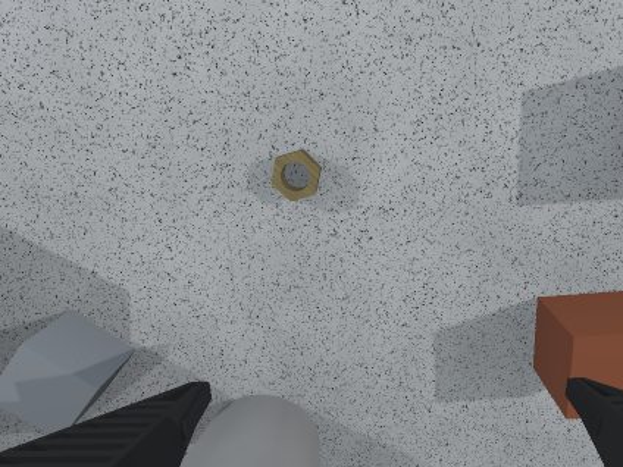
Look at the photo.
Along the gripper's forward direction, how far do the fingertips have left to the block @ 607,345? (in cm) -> Around 7.1 cm forward.
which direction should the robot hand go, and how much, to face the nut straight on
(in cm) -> Roughly 4.3 cm left and 3.8 cm up.
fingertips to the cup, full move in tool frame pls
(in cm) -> Looks like 5.5 cm left, 7.2 cm down and 5.6 cm forward.
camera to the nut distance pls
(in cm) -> About 19.7 cm.
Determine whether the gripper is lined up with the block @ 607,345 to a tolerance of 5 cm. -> nope
